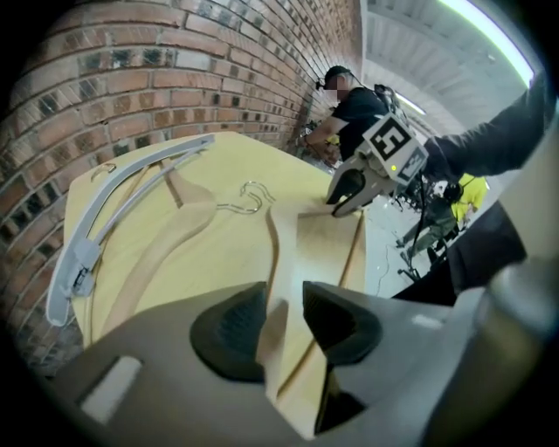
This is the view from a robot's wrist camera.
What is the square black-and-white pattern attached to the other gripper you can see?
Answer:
It is a visual marker used for tracking.
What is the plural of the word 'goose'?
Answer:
Geese
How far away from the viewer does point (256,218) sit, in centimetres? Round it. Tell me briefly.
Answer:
I'd say 19cm.
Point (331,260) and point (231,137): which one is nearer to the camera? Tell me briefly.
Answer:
Point (331,260) is closer to the camera.
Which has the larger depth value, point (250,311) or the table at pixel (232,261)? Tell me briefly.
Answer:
The table at pixel (232,261) is the more distant one.
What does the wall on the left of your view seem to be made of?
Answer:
Brick
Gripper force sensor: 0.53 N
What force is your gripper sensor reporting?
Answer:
0.53 N
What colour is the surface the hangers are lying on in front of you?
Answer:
Pale yellow
